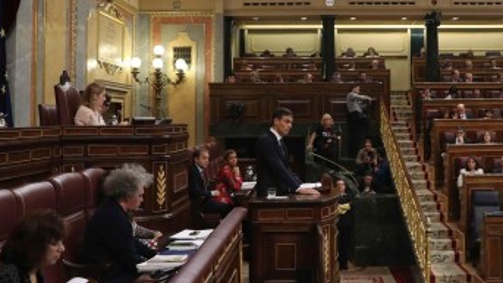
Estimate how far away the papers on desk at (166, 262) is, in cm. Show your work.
Opposite edges: (136, 265), (187, 259)
Physical size ~ 22.4 cm
Size in pixels = sqrt((187 - 136)**2 + (265 - 259)**2) = 51 px
Focal length ~ 680 px
Distance = focal length * physical size / size in pixels = 680 * 22.4 / 51 = 298.7 cm
